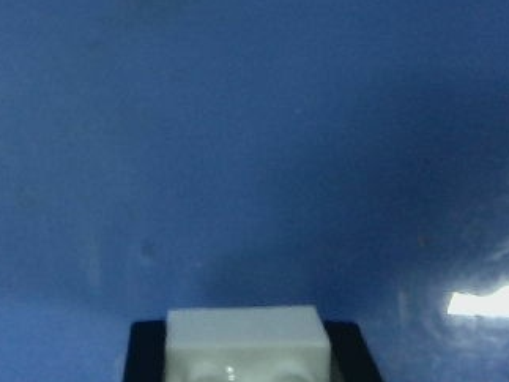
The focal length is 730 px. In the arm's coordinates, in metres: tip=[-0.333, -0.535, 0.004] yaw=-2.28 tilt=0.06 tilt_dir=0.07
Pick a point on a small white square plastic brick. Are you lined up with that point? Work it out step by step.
Small white square plastic brick: at (248, 370)
Spot straight below the gripper: (251, 360)
Offset right in the picture ≈ -0.001 m
Offset up in the picture ≈ 0.011 m
Picture right, in the arm's axes = (cos(yaw), sin(yaw)) = (cos(-2.28), sin(-2.28)) = (-0.651, -0.759)
Picture up, in the arm's axes = (-sin(yaw), cos(yaw)) = (0.759, -0.651)
Move = offset right · picture right + offset up · picture up = -0.001 · (-0.651, -0.759) + 0.011 · (0.759, -0.651) = (0.009, -0.006) m
New position = tip + move = (-0.333, -0.535) + (0.009, -0.006) = (-0.324, -0.541) m
Length of the move = √(0.009² + (-0.006)²) = 0.011 m
Lined up (within 0.02 m)? 0.011 < 0.02, so yes
